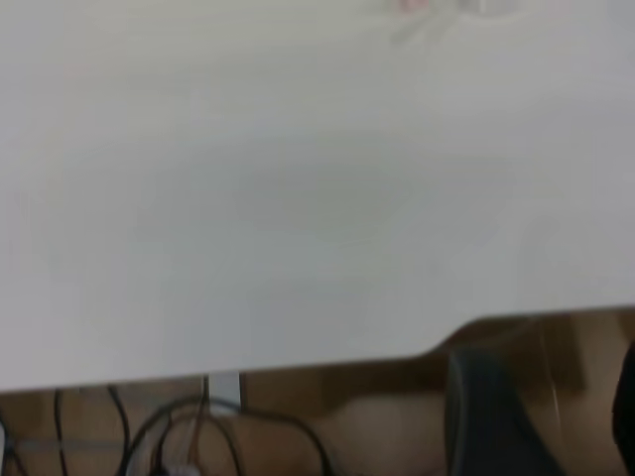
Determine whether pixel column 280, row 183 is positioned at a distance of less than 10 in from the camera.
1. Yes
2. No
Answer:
2
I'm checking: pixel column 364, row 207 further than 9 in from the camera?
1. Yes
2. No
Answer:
1
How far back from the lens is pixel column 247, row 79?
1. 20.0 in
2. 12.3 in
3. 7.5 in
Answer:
1
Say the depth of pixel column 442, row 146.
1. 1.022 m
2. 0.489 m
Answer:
2
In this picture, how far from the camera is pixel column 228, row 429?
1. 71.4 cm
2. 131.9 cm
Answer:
2
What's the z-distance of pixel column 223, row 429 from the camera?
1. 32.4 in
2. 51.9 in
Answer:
2
